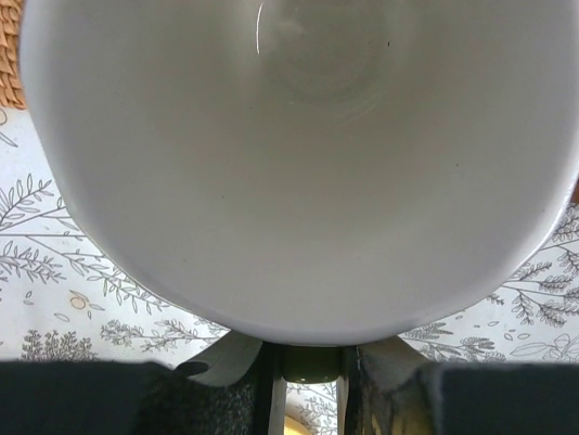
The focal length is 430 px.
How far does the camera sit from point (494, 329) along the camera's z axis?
22.5cm

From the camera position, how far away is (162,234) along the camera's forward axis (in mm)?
85

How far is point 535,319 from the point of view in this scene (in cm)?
22.1

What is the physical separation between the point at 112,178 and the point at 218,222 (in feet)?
0.072

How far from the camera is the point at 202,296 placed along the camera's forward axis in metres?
0.083

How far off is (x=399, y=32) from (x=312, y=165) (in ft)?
0.150

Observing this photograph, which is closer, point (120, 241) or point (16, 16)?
point (120, 241)

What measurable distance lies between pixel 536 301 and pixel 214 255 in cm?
19.9

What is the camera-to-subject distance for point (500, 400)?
3.0cm

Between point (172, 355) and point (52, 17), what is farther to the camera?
point (172, 355)

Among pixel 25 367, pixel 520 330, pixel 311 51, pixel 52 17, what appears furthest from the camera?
pixel 520 330

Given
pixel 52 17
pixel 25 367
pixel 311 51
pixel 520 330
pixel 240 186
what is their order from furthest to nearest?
pixel 520 330 → pixel 311 51 → pixel 240 186 → pixel 52 17 → pixel 25 367

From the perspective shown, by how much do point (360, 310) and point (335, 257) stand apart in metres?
0.013

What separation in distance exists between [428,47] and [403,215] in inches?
1.85

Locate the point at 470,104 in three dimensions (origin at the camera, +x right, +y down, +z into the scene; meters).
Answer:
(0.039, -0.024, 0.089)

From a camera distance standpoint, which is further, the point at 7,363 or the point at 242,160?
the point at 242,160

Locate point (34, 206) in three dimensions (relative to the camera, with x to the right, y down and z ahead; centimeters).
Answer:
(-11.8, -0.5, 20.2)

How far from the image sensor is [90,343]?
0.774 feet

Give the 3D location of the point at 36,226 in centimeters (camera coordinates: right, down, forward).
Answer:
(-12.0, 0.4, 20.7)

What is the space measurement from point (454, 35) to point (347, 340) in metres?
0.071

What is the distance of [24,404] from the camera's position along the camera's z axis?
0.032 metres

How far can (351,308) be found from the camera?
0.081m

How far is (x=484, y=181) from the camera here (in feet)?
0.262
